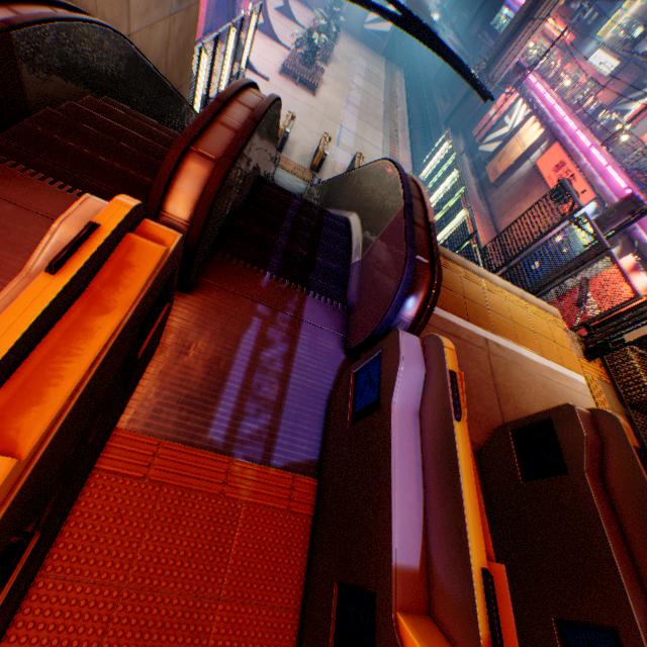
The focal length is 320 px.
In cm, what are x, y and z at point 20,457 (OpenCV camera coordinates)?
(-93, 41, 99)

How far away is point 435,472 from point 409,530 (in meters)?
0.30

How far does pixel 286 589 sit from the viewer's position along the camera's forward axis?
2031 millimetres

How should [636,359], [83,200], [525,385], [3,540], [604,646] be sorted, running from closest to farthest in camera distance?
[3,540] → [83,200] → [604,646] → [525,385] → [636,359]

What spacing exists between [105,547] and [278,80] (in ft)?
83.9

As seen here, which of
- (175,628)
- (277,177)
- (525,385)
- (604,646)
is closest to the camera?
(175,628)

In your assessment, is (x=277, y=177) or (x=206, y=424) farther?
(x=277, y=177)

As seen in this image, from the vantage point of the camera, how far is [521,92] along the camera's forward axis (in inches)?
1067

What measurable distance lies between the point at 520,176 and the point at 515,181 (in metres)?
0.42

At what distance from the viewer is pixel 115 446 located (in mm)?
2023

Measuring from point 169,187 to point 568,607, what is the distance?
3.97 meters

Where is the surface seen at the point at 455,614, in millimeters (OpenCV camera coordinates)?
(540, 1189, 1323)

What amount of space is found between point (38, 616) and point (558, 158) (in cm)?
2761

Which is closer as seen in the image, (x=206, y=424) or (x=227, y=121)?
(x=206, y=424)

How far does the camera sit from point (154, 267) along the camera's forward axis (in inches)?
61.3

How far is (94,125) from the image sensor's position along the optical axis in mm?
3410

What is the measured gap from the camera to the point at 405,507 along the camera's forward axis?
163 cm

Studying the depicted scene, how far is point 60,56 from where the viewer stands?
3.09m

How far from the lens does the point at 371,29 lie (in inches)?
1341

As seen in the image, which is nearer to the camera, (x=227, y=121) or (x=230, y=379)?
(x=230, y=379)

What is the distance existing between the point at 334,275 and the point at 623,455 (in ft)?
9.69

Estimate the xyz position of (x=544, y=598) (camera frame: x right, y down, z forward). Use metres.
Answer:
(1.61, 2.01, 2.36)

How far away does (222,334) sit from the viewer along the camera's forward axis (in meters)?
2.74
